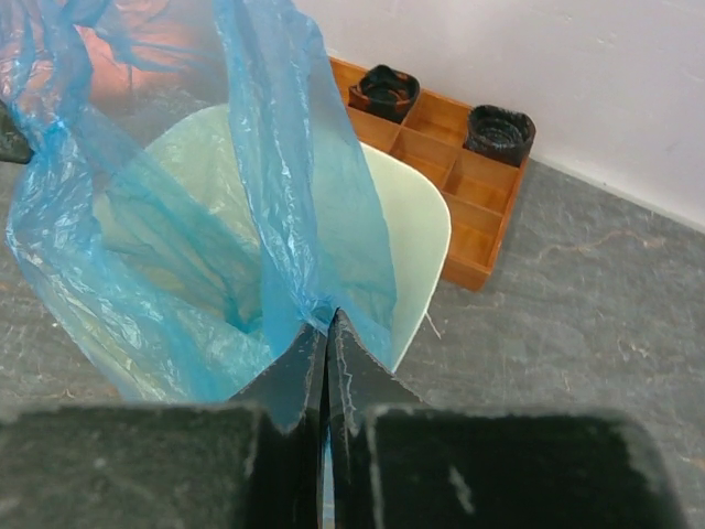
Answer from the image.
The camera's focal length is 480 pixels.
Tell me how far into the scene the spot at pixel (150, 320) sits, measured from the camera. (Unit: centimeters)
19.2cm
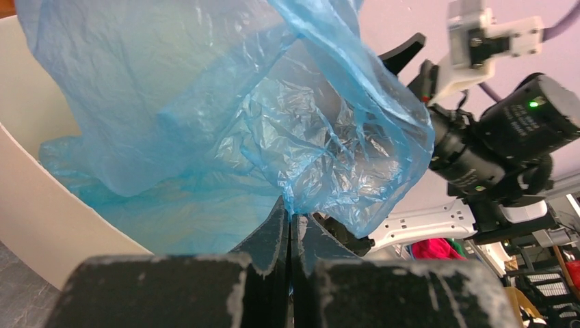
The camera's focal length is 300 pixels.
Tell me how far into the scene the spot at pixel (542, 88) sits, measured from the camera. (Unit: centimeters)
22.3cm
